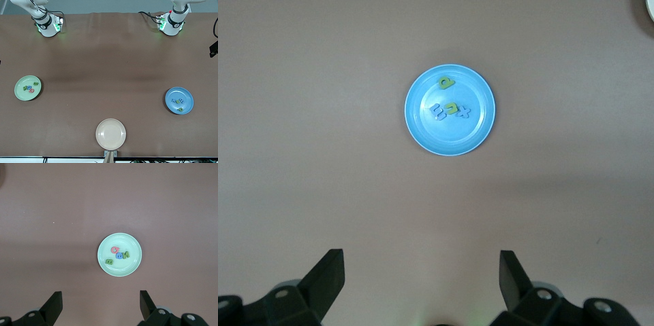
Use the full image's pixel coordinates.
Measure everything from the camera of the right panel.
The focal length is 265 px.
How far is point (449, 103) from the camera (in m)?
0.593
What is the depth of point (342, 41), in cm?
59.4
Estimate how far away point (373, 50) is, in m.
0.593
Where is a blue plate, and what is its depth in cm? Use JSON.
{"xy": [449, 137], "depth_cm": 60.9}
